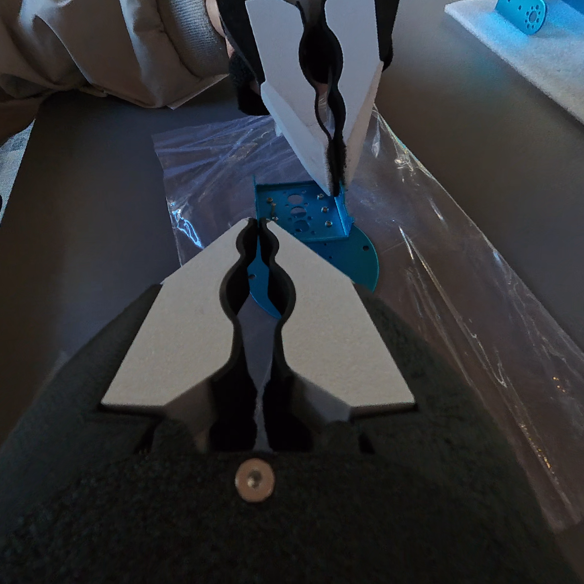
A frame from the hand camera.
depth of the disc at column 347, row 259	19.9 cm
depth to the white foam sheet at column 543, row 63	26.1 cm
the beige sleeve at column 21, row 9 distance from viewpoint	22.1 cm
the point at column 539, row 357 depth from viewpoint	17.1 cm
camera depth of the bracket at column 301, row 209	16.1 cm
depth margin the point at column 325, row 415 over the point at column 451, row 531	2.0 cm
